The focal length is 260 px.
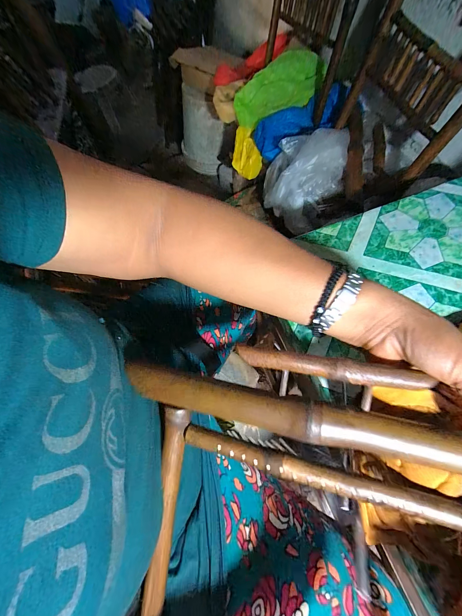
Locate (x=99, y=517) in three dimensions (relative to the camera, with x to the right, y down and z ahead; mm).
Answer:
(-86, 137, 172)

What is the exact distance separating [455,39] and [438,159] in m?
0.184

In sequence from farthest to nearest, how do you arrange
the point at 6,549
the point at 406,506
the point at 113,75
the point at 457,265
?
1. the point at 113,75
2. the point at 457,265
3. the point at 406,506
4. the point at 6,549

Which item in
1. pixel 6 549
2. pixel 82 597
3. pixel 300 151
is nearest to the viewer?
pixel 6 549

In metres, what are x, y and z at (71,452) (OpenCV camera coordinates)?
(-0.101, 0.092, 0.167)

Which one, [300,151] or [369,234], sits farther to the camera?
[300,151]

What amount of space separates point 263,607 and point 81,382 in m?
0.320

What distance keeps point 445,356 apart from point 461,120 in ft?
1.518

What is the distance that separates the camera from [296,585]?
11.51 inches

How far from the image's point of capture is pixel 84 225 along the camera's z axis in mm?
194

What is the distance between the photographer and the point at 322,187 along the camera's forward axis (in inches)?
22.82

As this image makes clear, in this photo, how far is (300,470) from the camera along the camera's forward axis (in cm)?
22.0

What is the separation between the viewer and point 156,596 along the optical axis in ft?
0.855

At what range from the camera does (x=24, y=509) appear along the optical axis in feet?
0.462

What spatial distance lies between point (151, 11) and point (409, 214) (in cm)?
253.3

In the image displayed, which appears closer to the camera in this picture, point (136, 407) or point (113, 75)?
point (136, 407)

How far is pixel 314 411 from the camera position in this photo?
21.4 centimetres

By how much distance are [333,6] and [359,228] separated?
21.66 inches

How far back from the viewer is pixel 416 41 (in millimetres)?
447

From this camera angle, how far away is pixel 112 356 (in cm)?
22.0

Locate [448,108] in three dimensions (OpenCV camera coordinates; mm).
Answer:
(372, -341, 448)

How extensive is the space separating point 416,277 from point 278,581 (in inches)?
16.03

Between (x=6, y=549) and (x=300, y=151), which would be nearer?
(x=6, y=549)
